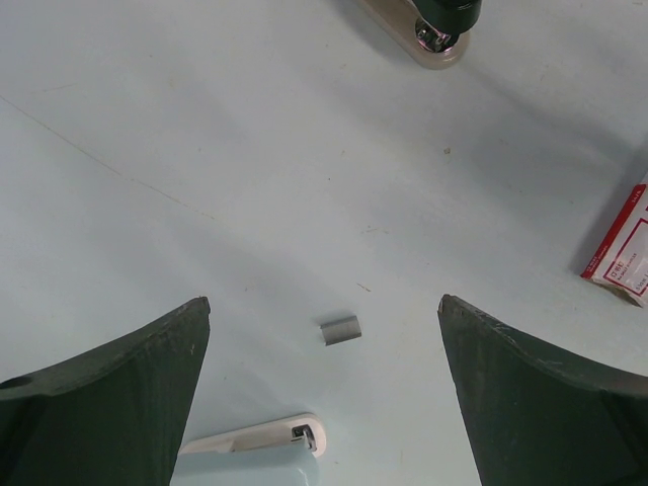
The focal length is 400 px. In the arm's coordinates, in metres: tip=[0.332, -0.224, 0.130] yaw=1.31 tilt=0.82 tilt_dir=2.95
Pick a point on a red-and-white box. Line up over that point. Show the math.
Red-and-white box: at (618, 267)
Where the gripper would land: (337, 260)
Gap right in the image ≈ 0.175 m
Gap up in the image ≈ -0.003 m
Image right, in the arm's axes = (cos(yaw), sin(yaw)) = (cos(1.31), sin(1.31)) = (0.258, 0.966)
Image up, in the arm's axes = (-sin(yaw), cos(yaw)) = (-0.966, 0.258)
Move = gap right · image right + gap up · image up = 0.175 · (0.258, 0.966) + (-0.003) · (-0.966, 0.258) = (0.048, 0.168) m
New position = tip + move = (0.332, -0.224) + (0.048, 0.168) = (0.380, -0.056) m
Length of the move = √(0.048² + 0.168²) = 0.175 m
Lined up before the move (within 0.02 m)? 0.175 ≥ 0.02, so no
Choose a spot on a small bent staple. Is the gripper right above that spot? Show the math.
Small bent staple: at (345, 329)
Where the gripper would land: (337, 260)
Gap right in the image ≈ 0.005 m
Gap up in the image ≈ -0.047 m
Image right, in the arm's axes = (cos(yaw), sin(yaw)) = (cos(1.31), sin(1.31)) = (0.258, 0.966)
Image up, in the arm's axes = (-sin(yaw), cos(yaw)) = (-0.966, 0.258)
Move = gap right · image right + gap up · image up = 0.005 · (0.258, 0.966) + (-0.047) · (-0.966, 0.258) = (0.047, -0.007) m
New position = tip + move = (0.332, -0.224) + (0.047, -0.007) = (0.379, -0.231) m
Length of the move = √(0.047² + (-0.007)²) = 0.048 m
Lined up (within 0.02 m)? 0.048 ≥ 0.02, so no
